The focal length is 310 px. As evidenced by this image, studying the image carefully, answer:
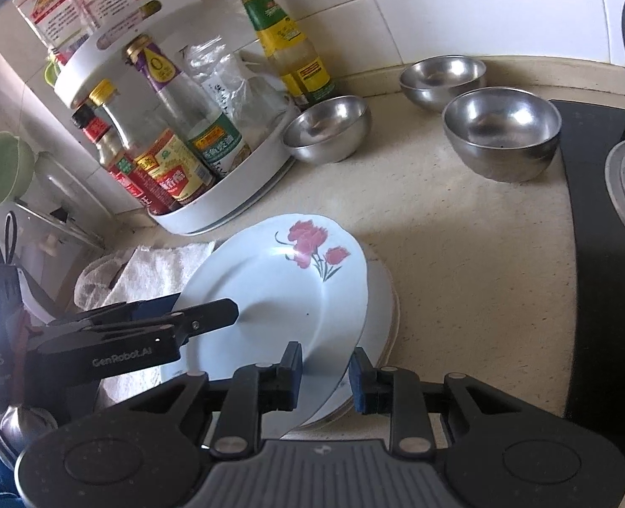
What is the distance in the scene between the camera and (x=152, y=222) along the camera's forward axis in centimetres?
56.3

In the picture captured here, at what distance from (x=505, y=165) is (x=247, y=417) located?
0.808ft

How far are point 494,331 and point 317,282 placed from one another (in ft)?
0.42

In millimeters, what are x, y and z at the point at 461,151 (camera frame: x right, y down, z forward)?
(123, -88, 231)

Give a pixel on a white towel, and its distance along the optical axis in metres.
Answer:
[160,264], 0.444 metres

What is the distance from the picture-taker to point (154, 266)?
0.45 meters

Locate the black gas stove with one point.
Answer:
[607,239]

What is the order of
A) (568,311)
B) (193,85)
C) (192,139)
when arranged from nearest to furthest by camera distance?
(568,311), (193,85), (192,139)

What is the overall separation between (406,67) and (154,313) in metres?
0.46

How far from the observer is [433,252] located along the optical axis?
248 millimetres

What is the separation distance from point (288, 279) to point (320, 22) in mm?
430

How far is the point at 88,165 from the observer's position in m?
0.48

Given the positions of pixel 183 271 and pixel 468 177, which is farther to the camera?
pixel 183 271

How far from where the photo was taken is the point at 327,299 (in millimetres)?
165

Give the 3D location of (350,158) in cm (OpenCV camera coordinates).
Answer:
(4.7, -12.1, 38.2)

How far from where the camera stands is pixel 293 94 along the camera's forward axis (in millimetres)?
448

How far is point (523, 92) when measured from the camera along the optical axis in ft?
0.73

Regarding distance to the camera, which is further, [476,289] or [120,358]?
[476,289]

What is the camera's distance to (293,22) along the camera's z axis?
36.5cm

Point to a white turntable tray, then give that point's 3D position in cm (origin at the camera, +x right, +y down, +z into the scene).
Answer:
(236, 185), at (-9.7, -8.9, 38.9)
